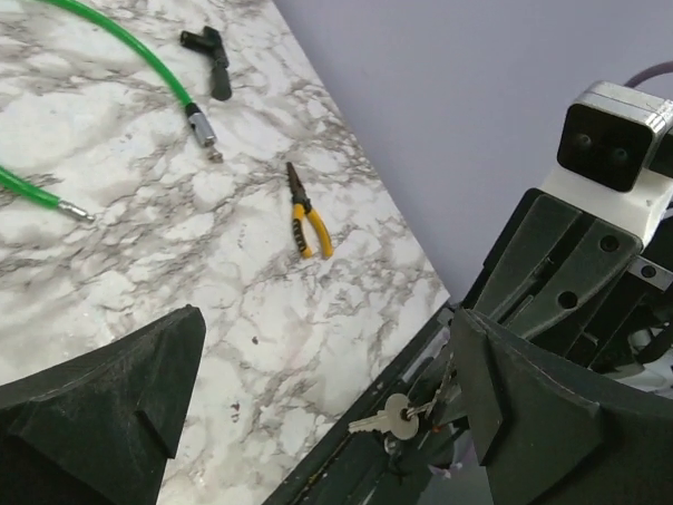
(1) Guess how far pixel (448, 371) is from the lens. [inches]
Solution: 6.9 inches
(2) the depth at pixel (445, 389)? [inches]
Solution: 6.8 inches
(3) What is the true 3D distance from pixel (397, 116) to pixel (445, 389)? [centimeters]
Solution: 73.4 centimeters
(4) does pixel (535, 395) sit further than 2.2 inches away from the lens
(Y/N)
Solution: Y
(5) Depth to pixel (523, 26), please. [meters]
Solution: 0.673 meters
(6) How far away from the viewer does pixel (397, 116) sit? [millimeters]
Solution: 833 millimeters
